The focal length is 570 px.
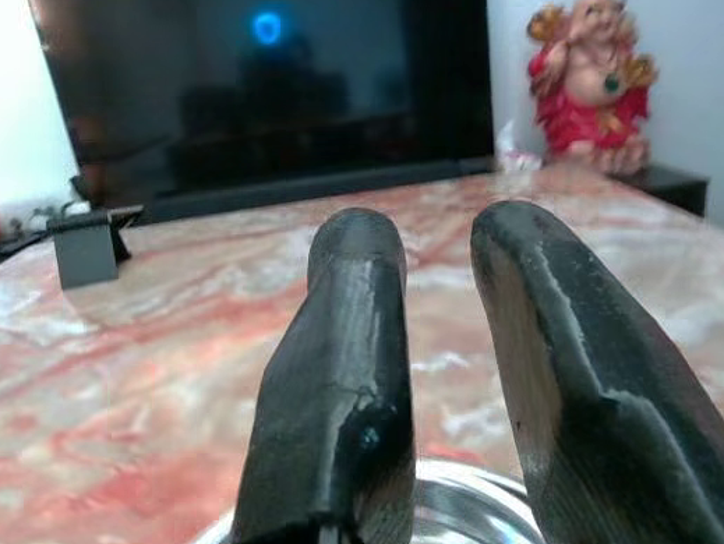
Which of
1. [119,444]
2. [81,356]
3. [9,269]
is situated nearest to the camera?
[119,444]

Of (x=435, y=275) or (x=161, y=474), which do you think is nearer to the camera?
(x=161, y=474)

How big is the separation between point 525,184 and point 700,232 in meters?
0.285

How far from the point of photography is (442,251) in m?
0.594

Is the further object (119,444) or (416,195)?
(416,195)

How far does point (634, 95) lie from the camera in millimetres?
1405

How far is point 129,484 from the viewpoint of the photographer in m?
0.323

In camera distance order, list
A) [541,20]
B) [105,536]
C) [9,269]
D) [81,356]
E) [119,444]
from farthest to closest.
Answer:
1. [541,20]
2. [9,269]
3. [81,356]
4. [119,444]
5. [105,536]

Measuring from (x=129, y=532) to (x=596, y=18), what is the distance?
4.737 feet

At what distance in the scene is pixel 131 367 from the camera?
1.486 feet

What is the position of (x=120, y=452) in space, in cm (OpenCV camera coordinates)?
(-14.8, 11.1, 35.3)

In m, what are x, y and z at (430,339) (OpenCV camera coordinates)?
(0.051, 0.051, 0.424)

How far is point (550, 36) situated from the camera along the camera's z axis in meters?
1.379

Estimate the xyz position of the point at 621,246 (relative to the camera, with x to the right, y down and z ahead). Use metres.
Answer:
(0.255, -0.025, 0.547)

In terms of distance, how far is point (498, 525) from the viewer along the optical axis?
207 mm

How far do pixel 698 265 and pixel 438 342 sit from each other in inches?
9.94

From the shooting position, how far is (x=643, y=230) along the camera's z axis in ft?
1.891

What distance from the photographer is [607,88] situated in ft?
4.424

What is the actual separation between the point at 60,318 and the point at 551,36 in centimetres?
129.0

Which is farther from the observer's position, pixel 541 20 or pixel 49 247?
pixel 541 20

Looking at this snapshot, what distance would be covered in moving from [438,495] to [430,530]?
0.013 m

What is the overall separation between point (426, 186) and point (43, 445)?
0.635 m

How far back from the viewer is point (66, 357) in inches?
19.16
